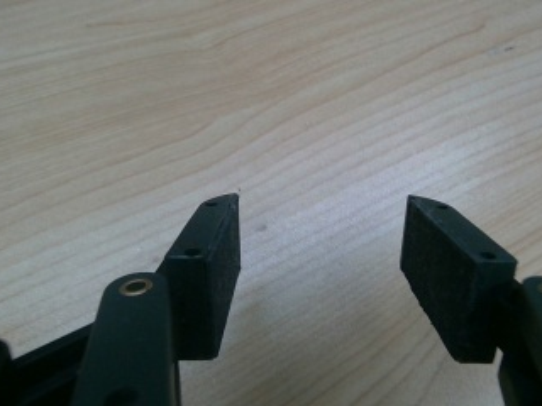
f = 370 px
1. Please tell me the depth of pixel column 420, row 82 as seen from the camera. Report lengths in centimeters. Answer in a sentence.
Along the camera's viewing axis, pixel column 420, row 82 is 16.9 cm out.
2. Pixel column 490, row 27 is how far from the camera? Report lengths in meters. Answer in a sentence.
The distance between the lens and pixel column 490, row 27 is 0.190 m.
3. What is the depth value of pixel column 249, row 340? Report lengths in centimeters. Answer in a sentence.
Along the camera's viewing axis, pixel column 249, row 340 is 11.3 cm out.
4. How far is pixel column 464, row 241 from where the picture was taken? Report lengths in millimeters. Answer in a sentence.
The distance from the camera to pixel column 464, row 241 is 74 mm.
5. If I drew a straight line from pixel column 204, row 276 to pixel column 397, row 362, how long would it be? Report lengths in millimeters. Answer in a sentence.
A string stretched from pixel column 204, row 276 to pixel column 397, row 362 would measure 71 mm.
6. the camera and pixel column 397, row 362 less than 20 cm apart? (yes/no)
Yes.
